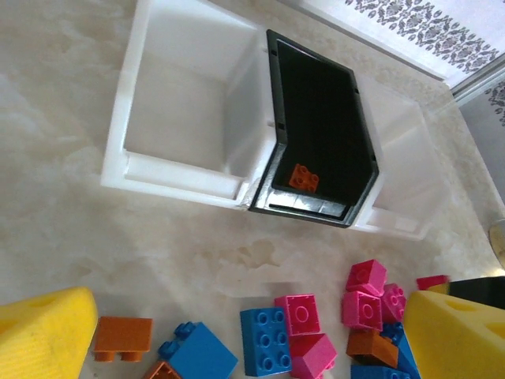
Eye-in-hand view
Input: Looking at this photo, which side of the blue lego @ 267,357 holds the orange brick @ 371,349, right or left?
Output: right
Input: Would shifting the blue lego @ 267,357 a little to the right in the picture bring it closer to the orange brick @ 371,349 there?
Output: yes
